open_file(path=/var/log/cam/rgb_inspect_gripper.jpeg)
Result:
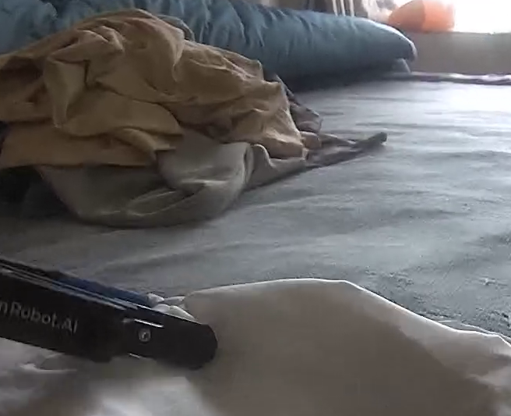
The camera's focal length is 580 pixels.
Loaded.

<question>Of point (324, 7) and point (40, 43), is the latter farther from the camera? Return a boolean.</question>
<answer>False</answer>
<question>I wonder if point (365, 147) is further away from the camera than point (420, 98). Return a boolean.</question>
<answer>False</answer>
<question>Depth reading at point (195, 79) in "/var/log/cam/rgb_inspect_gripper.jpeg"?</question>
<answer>64.8 cm</answer>
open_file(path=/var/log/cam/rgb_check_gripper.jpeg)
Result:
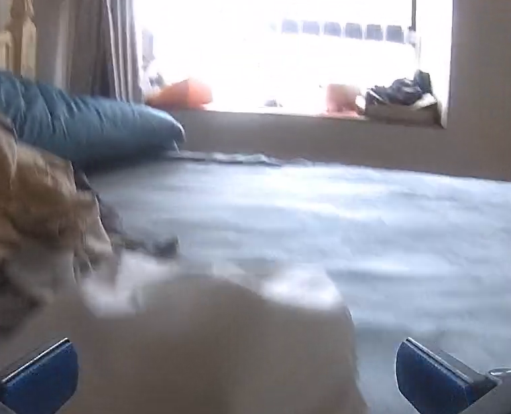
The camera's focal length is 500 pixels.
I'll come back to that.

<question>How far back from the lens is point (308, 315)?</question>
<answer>25.0 cm</answer>
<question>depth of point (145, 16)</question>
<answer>229.1 cm</answer>
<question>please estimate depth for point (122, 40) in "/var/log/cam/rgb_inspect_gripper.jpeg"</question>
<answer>64.7 cm</answer>
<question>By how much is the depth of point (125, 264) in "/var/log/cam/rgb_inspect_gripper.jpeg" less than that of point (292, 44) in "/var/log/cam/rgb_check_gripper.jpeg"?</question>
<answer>242.1 cm</answer>
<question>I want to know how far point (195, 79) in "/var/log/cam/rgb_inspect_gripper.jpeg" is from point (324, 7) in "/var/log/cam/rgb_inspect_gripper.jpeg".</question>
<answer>158.7 cm</answer>
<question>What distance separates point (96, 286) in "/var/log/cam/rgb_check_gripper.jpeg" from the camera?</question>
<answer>23.8 cm</answer>
